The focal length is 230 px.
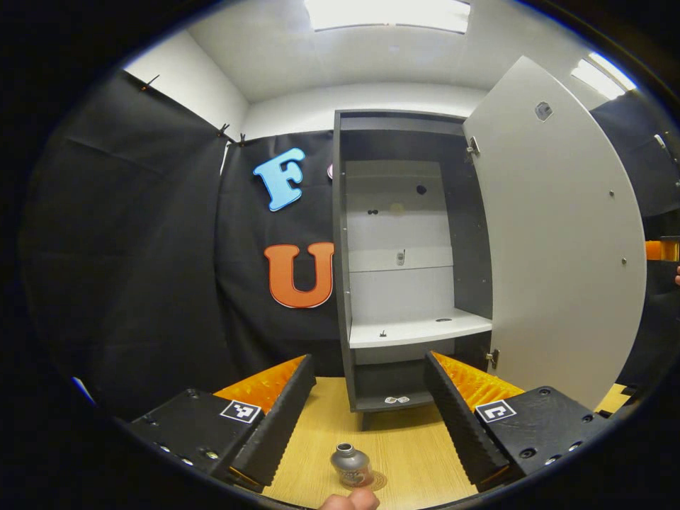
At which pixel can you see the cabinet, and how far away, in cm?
(412,262), 68.4 cm

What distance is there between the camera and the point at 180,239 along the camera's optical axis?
754 millimetres

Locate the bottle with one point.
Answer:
[350, 464]

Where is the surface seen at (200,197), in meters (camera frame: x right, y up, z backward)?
(-0.633, 0.281, -0.841)

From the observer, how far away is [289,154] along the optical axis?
39.84 inches

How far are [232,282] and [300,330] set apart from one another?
1.224 ft

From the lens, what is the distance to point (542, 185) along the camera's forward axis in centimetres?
24.7

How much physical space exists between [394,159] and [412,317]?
0.61 m

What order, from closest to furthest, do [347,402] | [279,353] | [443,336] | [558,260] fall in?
1. [558,260]
2. [443,336]
3. [347,402]
4. [279,353]

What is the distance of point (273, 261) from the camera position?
92.1 cm

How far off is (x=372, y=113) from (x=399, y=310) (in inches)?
26.20

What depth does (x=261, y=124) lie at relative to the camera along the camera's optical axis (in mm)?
1455

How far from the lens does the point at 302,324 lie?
0.87 meters

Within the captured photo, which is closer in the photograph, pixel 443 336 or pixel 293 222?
pixel 443 336

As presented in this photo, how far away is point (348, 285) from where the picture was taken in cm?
55.8

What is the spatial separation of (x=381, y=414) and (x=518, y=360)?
434mm

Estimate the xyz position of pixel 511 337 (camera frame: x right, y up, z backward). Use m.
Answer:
(0.347, -0.198, -0.340)

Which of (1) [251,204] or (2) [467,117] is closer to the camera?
(2) [467,117]

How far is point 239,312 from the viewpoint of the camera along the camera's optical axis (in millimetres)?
894
